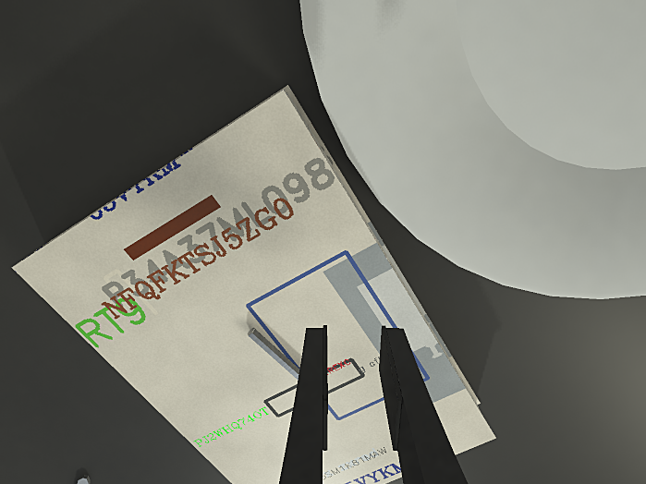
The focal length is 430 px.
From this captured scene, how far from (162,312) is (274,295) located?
0.153 ft

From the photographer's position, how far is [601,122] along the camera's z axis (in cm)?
16.2

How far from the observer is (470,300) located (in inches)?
7.83

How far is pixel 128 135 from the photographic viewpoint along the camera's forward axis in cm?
16.7

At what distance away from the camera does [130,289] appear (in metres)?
0.169

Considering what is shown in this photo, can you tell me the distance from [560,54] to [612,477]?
24.0 cm

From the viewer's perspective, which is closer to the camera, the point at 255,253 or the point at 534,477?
the point at 255,253

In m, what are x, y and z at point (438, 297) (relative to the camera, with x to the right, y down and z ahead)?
(0.054, 0.026, 0.198)

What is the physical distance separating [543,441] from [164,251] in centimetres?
22.3

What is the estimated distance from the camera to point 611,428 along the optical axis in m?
0.232

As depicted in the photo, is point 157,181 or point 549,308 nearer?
point 157,181

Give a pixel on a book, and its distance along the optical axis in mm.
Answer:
(238,273), 166 mm

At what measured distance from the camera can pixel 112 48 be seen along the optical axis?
154mm

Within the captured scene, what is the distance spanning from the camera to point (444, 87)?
0.153m

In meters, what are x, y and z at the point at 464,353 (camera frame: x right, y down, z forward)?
(0.070, 0.055, 0.211)

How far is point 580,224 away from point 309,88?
121 millimetres

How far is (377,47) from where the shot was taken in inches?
5.66

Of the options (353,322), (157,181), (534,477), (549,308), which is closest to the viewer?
(157,181)
